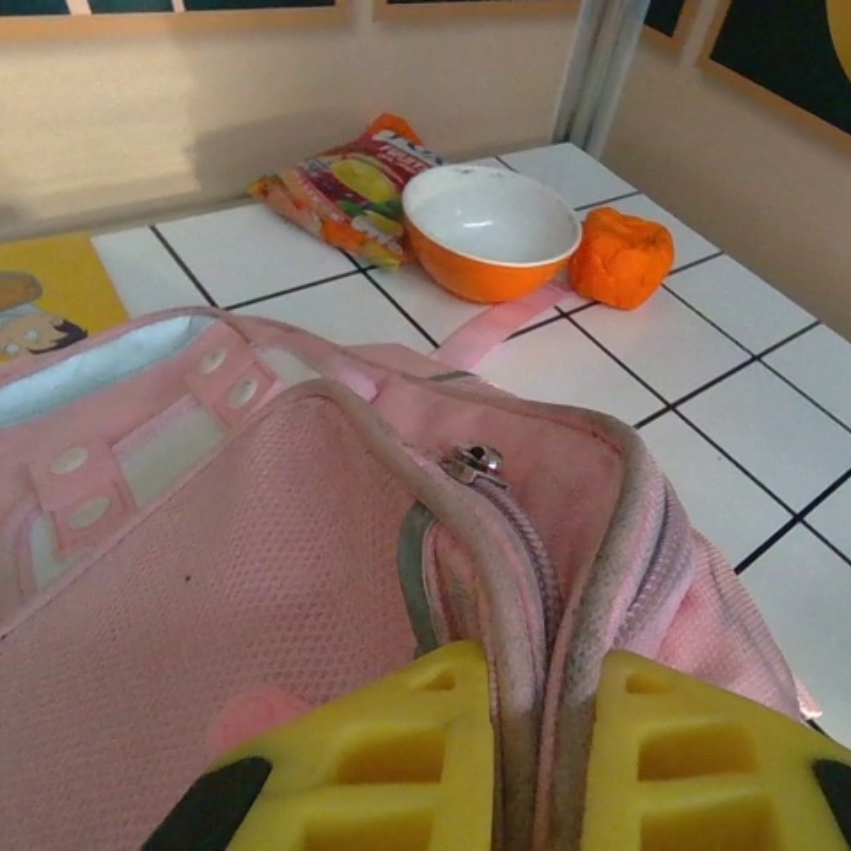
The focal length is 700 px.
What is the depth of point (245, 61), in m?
0.47
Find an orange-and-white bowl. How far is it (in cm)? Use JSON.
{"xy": [491, 231], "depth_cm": 49.0}
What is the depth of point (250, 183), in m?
0.52
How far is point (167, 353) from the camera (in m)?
0.31
